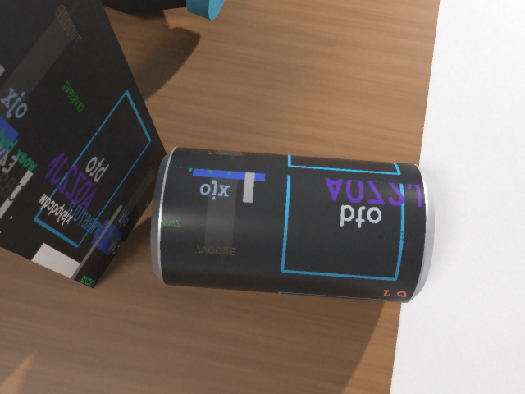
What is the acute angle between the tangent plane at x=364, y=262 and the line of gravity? around 52°
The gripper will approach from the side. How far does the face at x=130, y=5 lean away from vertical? around 2°
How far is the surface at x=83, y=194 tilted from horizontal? around 90°
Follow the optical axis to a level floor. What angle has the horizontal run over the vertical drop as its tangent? around 16°
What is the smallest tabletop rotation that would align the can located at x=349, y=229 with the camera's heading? around 88°
